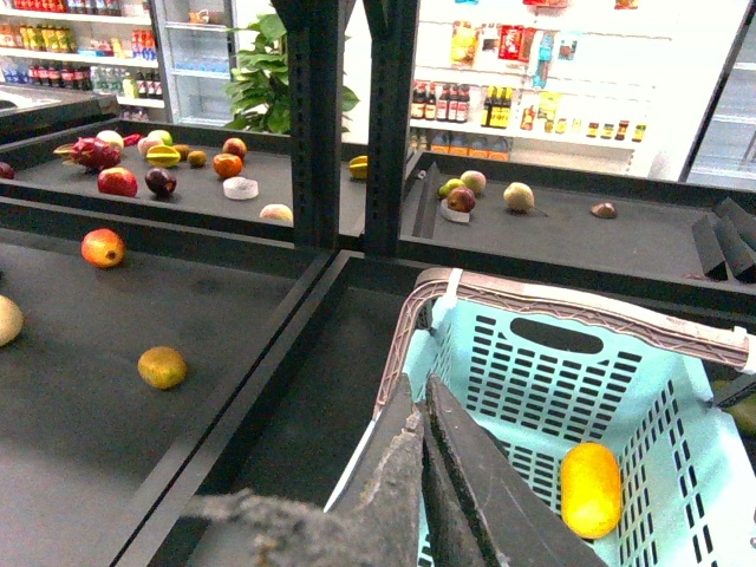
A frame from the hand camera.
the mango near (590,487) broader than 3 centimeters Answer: Yes.
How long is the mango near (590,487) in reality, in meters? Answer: 0.109 meters.
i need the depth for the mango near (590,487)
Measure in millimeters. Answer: 509 millimeters.
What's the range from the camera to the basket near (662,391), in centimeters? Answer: 51.4 centimeters.
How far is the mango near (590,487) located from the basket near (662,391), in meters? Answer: 0.131 meters.
